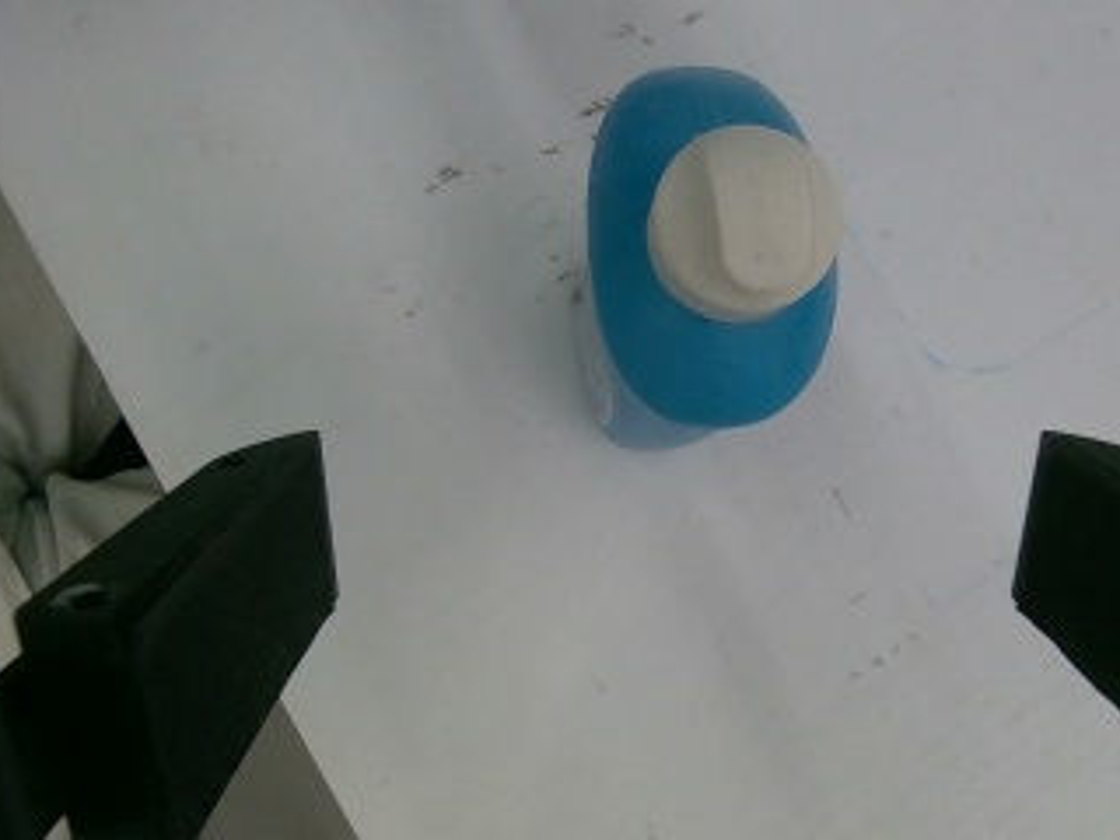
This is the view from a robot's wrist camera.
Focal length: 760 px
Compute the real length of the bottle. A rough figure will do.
79 millimetres
